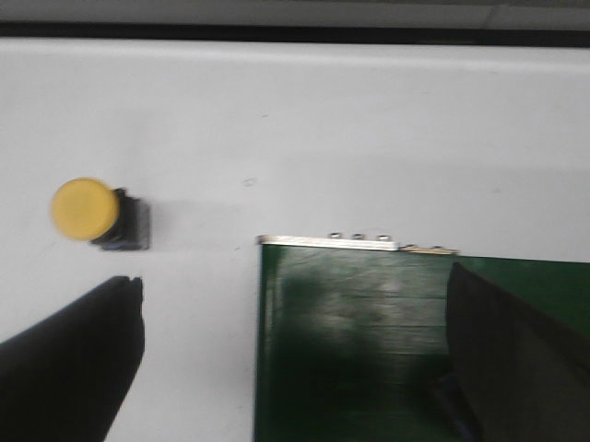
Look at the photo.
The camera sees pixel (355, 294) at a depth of 25.2 cm.
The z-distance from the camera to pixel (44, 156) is 34.6 cm.
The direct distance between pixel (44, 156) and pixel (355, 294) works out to 25.6 cm.
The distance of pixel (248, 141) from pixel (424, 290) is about 17.0 cm.
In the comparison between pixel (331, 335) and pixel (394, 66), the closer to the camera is pixel (331, 335).
